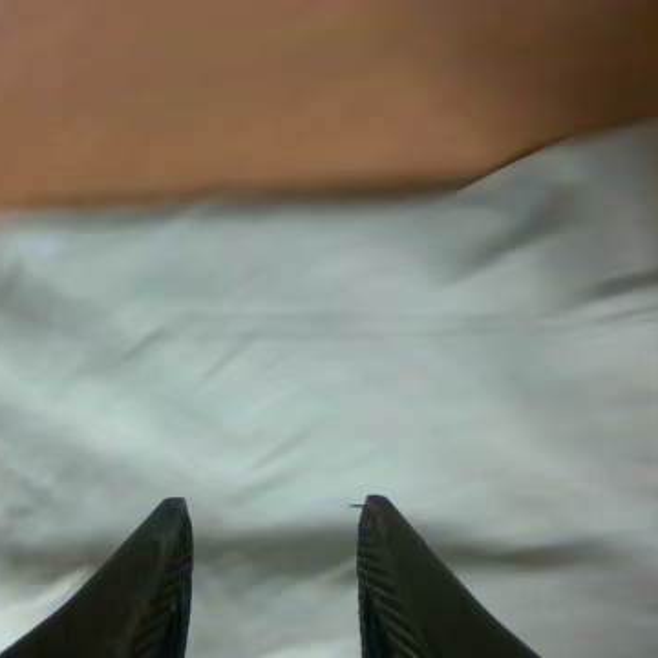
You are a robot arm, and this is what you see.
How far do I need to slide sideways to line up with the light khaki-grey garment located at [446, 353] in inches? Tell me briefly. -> Around 2.4 inches right.
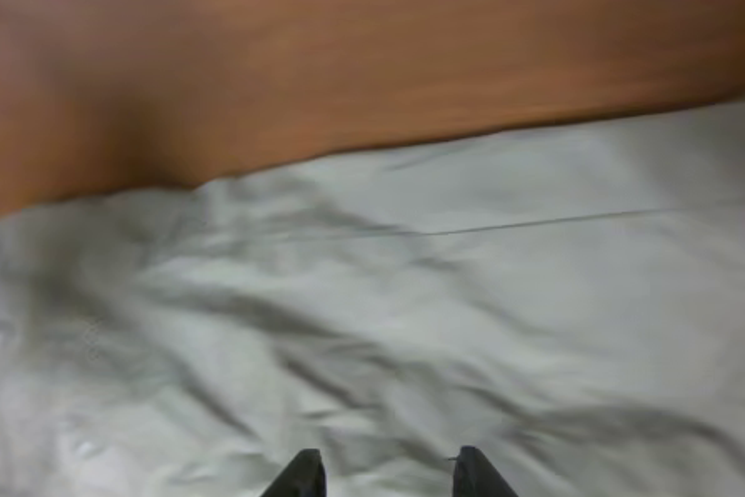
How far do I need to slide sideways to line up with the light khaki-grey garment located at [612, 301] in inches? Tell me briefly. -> Around 3.9 inches right.
